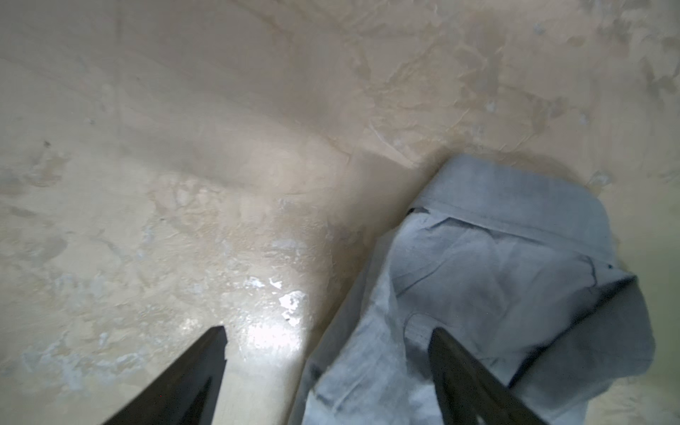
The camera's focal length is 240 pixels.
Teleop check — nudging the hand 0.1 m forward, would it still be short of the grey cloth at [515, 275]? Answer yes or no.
no
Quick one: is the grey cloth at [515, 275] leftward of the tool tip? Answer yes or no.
no
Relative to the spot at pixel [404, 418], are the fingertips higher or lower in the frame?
higher
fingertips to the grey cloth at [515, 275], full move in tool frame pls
0.134 m to the right; 0.027 m down; 0.064 m forward
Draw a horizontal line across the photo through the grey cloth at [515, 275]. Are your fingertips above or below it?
below
